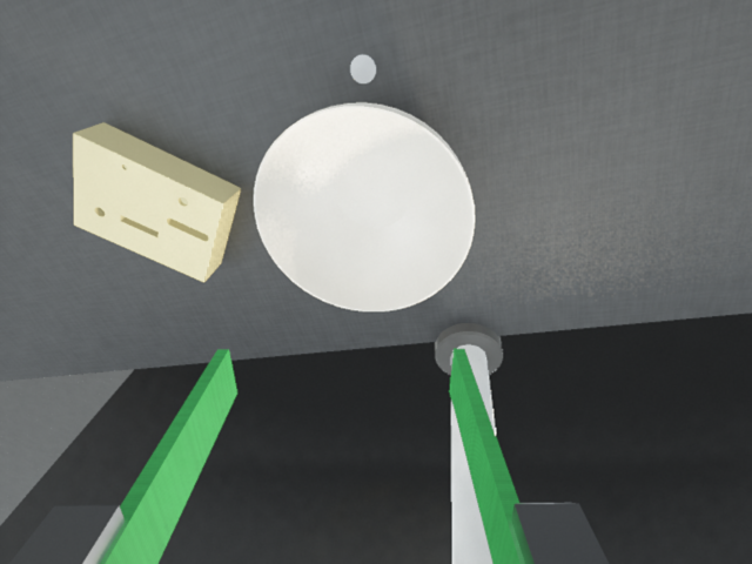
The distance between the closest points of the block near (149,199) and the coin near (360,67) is 7.2 inches.
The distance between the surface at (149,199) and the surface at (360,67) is 10.6 inches.
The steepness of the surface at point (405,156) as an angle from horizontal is 28 degrees.
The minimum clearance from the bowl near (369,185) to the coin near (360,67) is 1.5 inches.
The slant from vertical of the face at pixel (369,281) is 34 degrees.
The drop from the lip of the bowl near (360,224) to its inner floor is 3.1 inches.
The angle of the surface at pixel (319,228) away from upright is 55 degrees.
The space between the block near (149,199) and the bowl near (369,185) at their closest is 2.2 inches.
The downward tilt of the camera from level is 55 degrees.
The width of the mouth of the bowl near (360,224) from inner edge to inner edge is 8.2 inches.
